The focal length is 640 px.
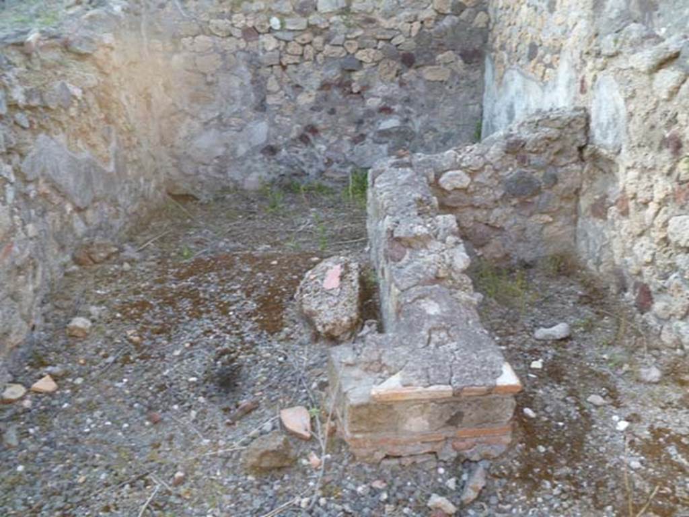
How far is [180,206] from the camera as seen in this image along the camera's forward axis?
4.44 meters

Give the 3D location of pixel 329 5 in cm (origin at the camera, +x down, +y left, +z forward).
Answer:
(-171, 10, 434)

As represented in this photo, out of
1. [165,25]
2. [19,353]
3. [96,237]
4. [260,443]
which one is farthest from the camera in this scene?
[165,25]

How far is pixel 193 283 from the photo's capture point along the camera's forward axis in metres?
3.39

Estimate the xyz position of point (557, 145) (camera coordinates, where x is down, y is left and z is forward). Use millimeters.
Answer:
(-547, -1033, 3113)

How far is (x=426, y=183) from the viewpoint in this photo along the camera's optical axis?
9.96 ft

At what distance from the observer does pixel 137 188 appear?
4.04 meters

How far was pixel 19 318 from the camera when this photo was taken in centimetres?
270

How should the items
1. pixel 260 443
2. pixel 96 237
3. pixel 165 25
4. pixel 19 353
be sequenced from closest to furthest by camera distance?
pixel 260 443 < pixel 19 353 < pixel 96 237 < pixel 165 25

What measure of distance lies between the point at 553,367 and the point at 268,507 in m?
1.25

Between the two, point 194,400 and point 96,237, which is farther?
point 96,237

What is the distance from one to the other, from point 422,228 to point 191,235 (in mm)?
1844

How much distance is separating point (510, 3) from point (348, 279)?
7.31 ft

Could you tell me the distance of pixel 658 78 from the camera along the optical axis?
252cm

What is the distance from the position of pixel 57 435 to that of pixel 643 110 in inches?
102

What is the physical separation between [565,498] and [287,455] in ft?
2.90

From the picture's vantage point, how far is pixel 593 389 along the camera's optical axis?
7.92ft

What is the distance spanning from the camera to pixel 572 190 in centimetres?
321

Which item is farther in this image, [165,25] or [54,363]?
[165,25]

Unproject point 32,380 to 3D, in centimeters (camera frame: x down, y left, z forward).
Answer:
(49, 125, 258)

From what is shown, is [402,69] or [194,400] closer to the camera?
[194,400]

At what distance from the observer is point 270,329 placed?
2932 millimetres

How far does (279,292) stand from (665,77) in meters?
1.95
